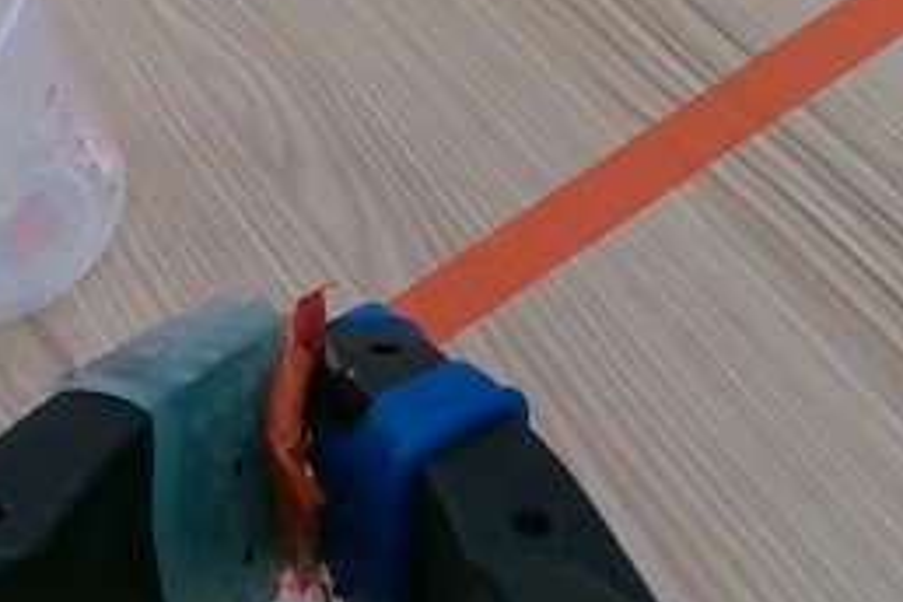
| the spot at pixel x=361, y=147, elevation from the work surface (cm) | 0.0 |
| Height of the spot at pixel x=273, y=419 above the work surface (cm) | 19.1 |
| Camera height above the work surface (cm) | 29.2 |
